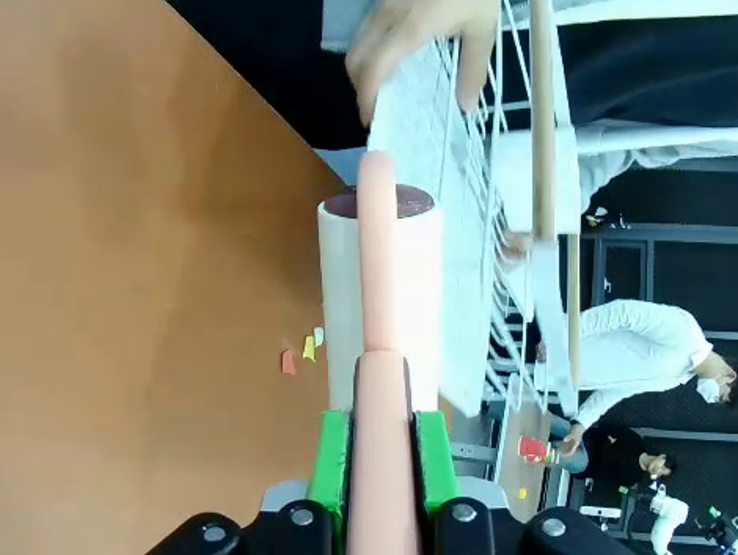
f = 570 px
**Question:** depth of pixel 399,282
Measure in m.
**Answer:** 0.165

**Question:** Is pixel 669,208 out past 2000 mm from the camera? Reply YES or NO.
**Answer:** YES

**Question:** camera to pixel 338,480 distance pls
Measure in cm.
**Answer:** 12.0

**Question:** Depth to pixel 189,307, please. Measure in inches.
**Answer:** 18.2

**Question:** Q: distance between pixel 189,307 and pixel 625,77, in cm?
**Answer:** 49.1

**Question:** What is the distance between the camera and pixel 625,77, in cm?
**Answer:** 53.8

